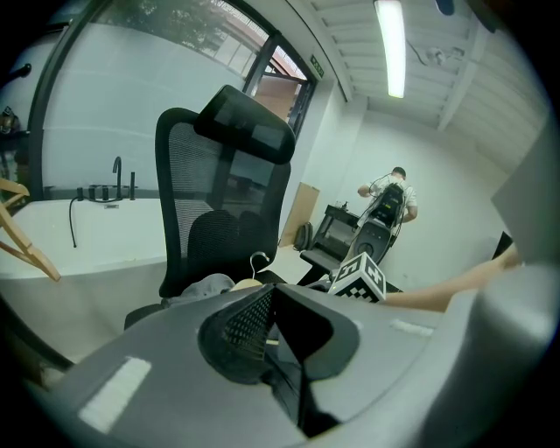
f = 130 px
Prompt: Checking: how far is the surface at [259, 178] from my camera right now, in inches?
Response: Maybe 19.2 inches.

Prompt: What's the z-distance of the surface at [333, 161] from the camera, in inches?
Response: Estimated at 76.0 inches.

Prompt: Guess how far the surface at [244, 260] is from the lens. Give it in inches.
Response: I'd estimate 20.8 inches.

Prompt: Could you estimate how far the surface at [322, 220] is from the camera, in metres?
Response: It's roughly 2.227 metres from the lens.

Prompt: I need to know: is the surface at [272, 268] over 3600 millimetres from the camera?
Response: No.

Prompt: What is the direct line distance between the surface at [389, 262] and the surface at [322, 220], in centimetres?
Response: Looks like 134.7 centimetres.

